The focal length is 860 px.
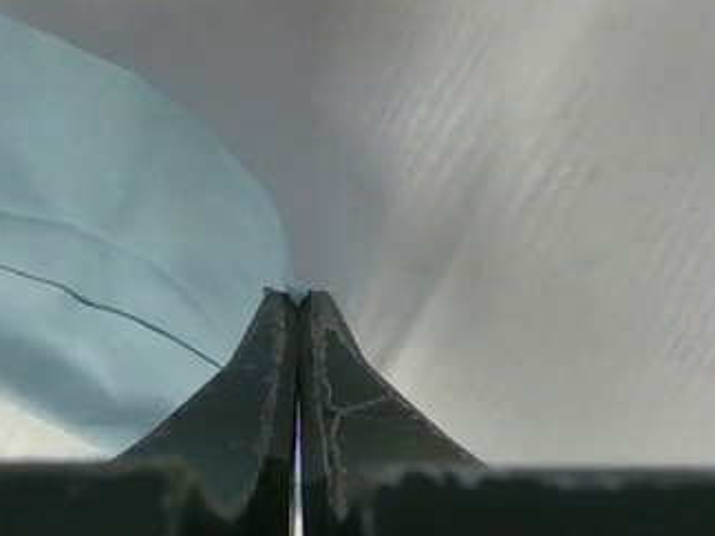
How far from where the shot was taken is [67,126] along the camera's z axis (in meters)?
0.17

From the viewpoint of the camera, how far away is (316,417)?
92mm

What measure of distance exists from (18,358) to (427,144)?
107 mm

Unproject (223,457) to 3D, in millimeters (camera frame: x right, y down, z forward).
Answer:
(-12, 17, 80)

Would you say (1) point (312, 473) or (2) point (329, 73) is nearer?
(1) point (312, 473)

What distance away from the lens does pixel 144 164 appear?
0.18 meters

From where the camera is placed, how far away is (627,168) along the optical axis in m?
0.18

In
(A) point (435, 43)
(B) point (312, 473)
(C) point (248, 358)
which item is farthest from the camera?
(A) point (435, 43)

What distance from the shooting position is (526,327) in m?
0.19

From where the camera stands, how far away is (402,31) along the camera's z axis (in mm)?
175

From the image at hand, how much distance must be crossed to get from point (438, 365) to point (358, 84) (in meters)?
0.07

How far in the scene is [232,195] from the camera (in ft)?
0.58

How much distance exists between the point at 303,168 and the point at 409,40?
3.5 cm

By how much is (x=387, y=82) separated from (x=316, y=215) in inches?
1.28

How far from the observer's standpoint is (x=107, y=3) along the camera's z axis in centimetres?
17.7

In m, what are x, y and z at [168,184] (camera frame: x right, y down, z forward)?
(-0.039, -0.017, 0.177)

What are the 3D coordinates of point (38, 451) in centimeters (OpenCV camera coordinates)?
(-7.9, 4.5, 21.3)

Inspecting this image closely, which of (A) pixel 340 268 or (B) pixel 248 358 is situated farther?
(A) pixel 340 268

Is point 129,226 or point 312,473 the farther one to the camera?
point 129,226

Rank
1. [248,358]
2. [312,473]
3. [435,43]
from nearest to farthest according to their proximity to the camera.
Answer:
[312,473] → [248,358] → [435,43]

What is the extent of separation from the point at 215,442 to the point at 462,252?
0.370 ft

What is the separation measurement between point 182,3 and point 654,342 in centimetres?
12.5

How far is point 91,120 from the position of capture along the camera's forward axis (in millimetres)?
173
